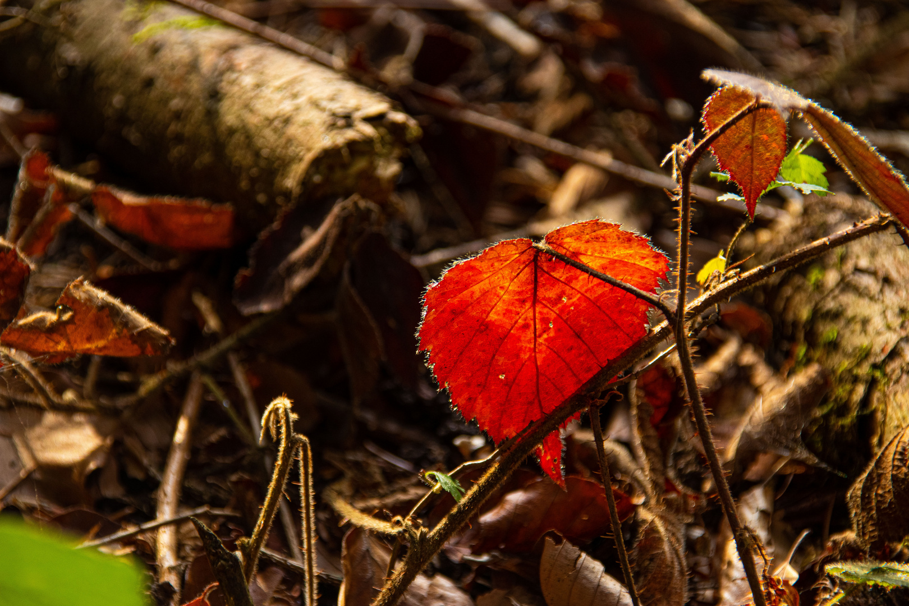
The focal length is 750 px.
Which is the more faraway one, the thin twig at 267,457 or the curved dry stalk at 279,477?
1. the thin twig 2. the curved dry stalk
1.
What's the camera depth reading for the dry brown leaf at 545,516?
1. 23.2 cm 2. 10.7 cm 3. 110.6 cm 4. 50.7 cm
1.
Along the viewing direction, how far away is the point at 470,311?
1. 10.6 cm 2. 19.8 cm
2.
